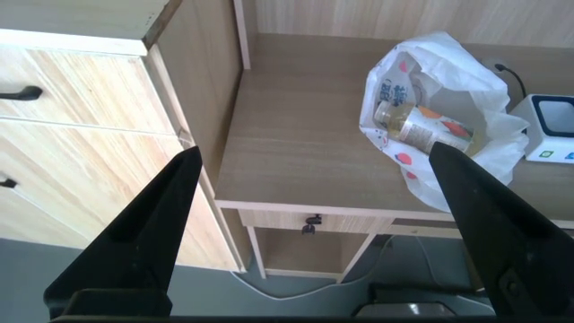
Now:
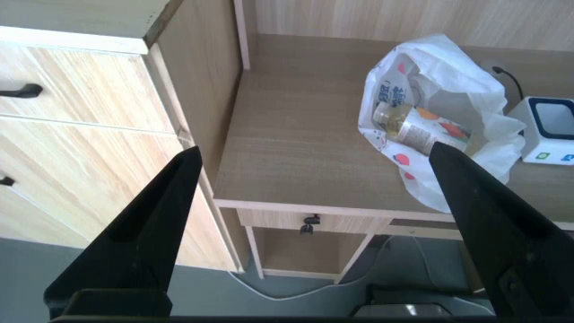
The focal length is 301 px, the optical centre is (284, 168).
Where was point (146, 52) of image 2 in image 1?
[145, 53]
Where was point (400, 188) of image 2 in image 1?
[402, 188]
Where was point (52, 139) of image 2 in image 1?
[53, 141]
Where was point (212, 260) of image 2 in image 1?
[213, 260]
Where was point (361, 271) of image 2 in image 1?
[364, 270]
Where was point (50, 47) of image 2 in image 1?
[50, 49]
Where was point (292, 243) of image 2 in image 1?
[294, 243]
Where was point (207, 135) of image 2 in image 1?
[208, 136]
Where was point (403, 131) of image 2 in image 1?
[404, 130]
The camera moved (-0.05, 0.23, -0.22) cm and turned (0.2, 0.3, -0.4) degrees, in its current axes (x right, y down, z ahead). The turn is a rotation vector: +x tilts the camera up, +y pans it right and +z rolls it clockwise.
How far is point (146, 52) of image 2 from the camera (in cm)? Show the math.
Same point in image 1: (145, 53)
Lens distortion: small
With the camera's turn undone = (145, 53) rotated by (-0.2, -0.3, 0.4) degrees = (144, 53)
Parallax in x = 144 − 146 = -2 px, too small to triangulate
Depth by eye ≈ 31.0 cm
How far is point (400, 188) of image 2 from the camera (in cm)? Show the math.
Same point in image 1: (402, 188)
Lens distortion: small
With the camera's turn undone = (402, 188) rotated by (-0.2, -0.3, 0.4) degrees = (400, 190)
Parallax in y = 190 − 188 = 2 px, too small to triangulate
Depth by eye ≈ 51.1 cm
